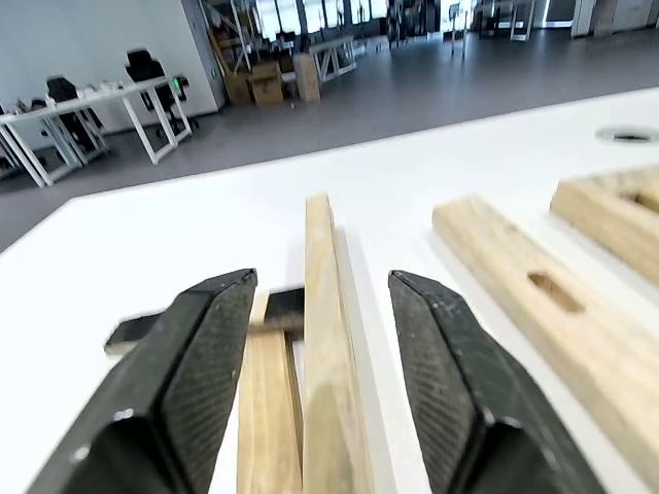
Depth reading at the point at column 592, row 298? Measure in cm.
Answer:
Looks like 14.2 centimeters.
What's farther from the viewpoint: the point at column 577, row 222 or the point at column 625, row 292?
Answer:
Probably the point at column 577, row 222.
what is distance of the point at column 351, row 288 to the camera
Measure in cm.
Answer:
I'd say 20.7 centimeters.
The point at column 386, row 472 — depth? Measure in cm.
Answer:
I'd say 12.3 centimeters.
So how far away from us is the point at column 300, row 428 in this picture? Measure in cm.
Answer:
13.2 centimeters from the camera.
